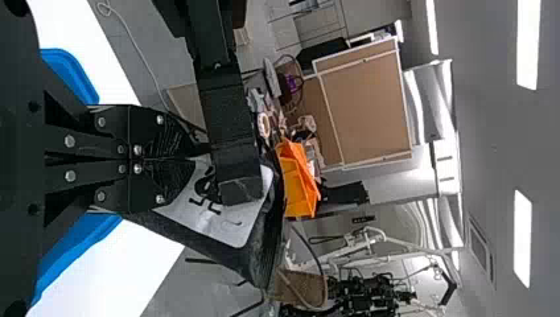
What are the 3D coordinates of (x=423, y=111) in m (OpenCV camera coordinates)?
(1.728, -0.568, 3.541)

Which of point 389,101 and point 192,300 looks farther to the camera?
point 389,101

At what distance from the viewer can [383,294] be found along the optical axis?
2.65 meters

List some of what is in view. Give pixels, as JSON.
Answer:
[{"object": "black pouch", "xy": [257, 260]}]

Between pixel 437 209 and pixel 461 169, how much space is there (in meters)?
0.72

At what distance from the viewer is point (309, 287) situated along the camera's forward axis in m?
1.94

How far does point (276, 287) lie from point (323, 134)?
2.08m

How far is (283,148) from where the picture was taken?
4.325 feet

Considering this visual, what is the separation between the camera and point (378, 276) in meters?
2.71

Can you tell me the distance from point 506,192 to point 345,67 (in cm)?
225.3

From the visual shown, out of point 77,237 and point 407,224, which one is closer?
point 77,237

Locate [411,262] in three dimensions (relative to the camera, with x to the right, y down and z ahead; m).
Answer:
(1.987, 1.636, 4.444)

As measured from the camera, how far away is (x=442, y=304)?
2670mm

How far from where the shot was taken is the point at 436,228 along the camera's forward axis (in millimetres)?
4447

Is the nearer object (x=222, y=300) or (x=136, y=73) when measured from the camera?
(x=136, y=73)

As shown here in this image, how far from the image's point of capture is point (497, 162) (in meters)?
3.19

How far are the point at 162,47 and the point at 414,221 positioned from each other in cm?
417.5

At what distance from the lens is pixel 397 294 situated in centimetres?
265.1
